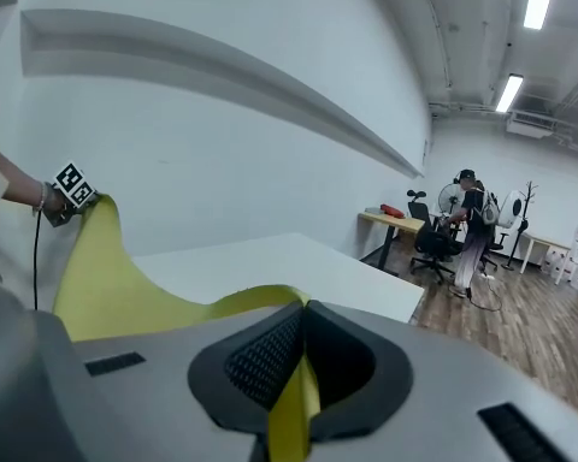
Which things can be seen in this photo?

The photo shows a gripper, a strip of fabric, tables, office chairs, fans, a coat stand, ceiling lights and people.

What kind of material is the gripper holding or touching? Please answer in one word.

Fabric

camera to the person at (470,212) distance pls
A rough figure will do.

The person at (470,212) sits about 1.42 metres away.

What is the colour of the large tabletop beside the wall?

The large tabletop is white.

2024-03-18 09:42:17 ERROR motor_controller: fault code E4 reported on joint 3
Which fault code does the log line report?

The log line reports fault code E4.

